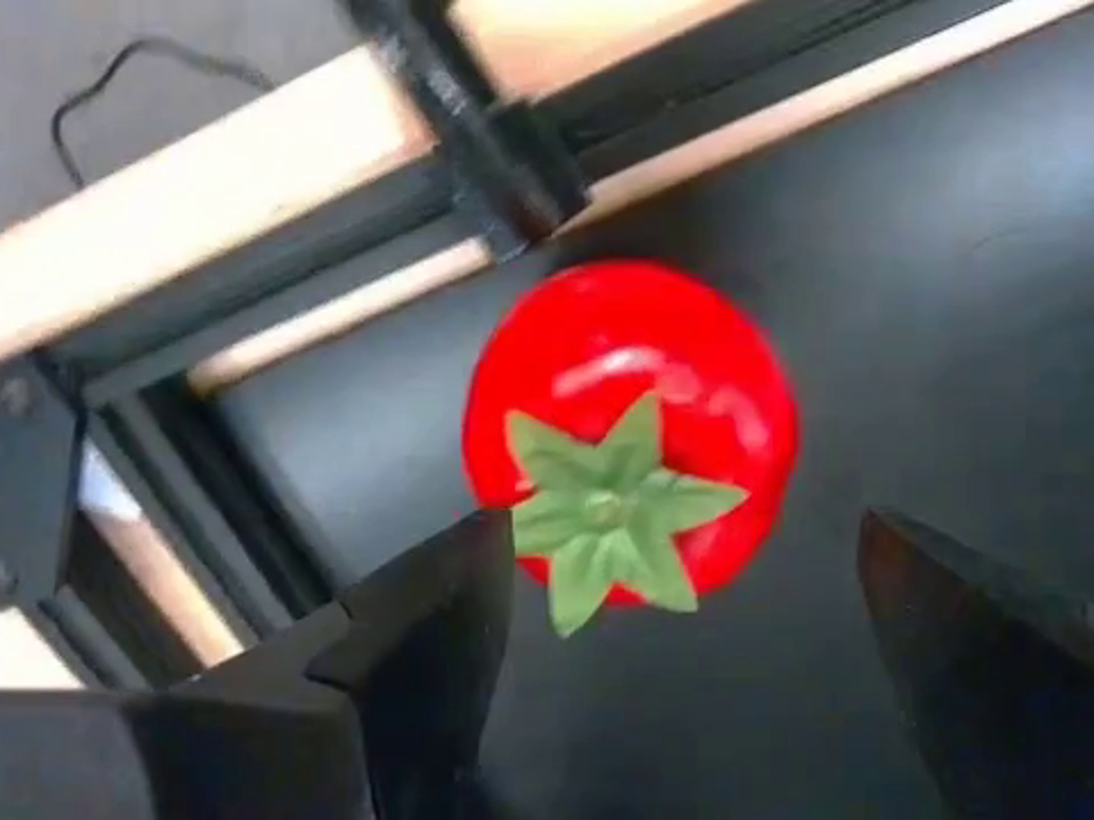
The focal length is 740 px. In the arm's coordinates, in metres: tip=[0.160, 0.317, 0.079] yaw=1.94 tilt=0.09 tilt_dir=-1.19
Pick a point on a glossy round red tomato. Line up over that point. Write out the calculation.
Glossy round red tomato: at (630, 445)
Spot straight below the gripper: (698, 510)
Gap right in the picture ≈ -0.012 m
Gap up in the picture ≈ 0.010 m
Picture right, in the arm's axes = (cos(yaw), sin(yaw)) = (cos(1.94), sin(1.94)) = (-0.361, 0.933)
Picture up, in the arm's axes = (-sin(yaw), cos(yaw)) = (-0.933, -0.361)
Move = gap right × picture right + gap up × picture up = -0.012 × (-0.361, 0.933) + 0.010 × (-0.933, -0.361) = (-0.005, -0.015) m
New position = tip + move = (0.160, 0.317) + (-0.005, -0.015) = (0.155, 0.302) m
Distance to move = √((-0.005)² + (-0.015)²) = 0.016 m
Lined up before moving (within 0.02 m)? 0.016 < 0.02, so yes
